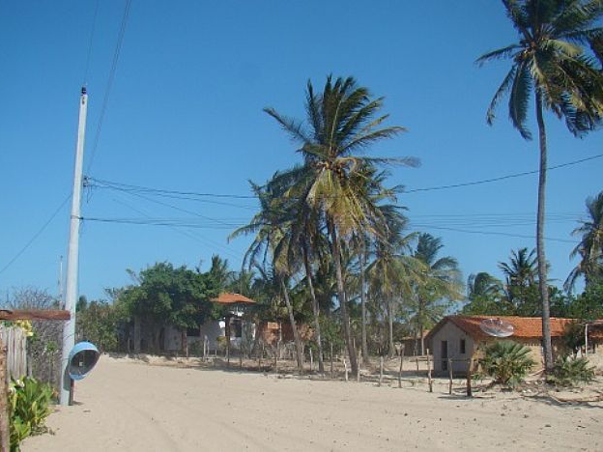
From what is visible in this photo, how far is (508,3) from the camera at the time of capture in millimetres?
25559

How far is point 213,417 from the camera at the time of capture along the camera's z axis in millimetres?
15965

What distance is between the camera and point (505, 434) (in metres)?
13.5

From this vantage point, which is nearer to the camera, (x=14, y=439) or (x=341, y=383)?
(x=14, y=439)

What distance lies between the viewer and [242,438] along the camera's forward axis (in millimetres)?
12867

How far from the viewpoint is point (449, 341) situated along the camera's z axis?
3422cm

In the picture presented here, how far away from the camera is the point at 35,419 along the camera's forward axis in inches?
480

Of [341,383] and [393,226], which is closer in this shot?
[341,383]

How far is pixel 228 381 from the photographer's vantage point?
2853 cm

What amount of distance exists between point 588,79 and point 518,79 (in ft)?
8.06

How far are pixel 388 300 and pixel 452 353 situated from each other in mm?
9153

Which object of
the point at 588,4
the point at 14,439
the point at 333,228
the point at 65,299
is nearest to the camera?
the point at 14,439

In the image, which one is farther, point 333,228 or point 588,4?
point 333,228

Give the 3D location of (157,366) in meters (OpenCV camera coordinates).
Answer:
(-8.91, 8.67, 42.37)

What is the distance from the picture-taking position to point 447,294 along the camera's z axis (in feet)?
152

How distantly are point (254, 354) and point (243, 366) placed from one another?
659 cm

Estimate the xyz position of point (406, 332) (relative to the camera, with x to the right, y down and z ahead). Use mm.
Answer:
(8820, 8981, 57486)

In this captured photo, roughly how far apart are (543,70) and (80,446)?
19.8m

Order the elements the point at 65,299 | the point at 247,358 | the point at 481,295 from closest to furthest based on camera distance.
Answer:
the point at 65,299 < the point at 247,358 < the point at 481,295

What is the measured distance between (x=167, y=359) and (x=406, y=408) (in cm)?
3235

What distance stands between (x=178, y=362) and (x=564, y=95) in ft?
104

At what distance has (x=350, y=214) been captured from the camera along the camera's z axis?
29788 millimetres

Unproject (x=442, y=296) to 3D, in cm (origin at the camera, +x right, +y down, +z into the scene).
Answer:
(967, 482, 4697)
